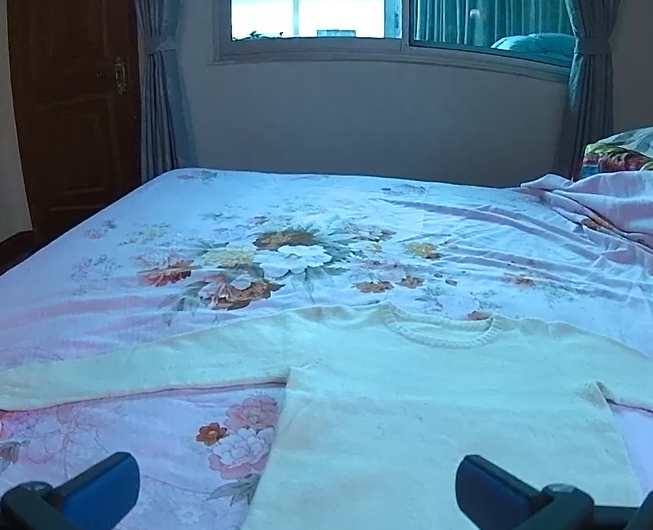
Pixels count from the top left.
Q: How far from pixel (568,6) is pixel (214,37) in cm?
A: 158.5 cm
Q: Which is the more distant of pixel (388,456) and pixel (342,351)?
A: pixel (342,351)
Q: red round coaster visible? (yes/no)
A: no
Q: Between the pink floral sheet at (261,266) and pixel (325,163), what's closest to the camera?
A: the pink floral sheet at (261,266)
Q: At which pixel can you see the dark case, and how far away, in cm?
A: I can't see the dark case here.
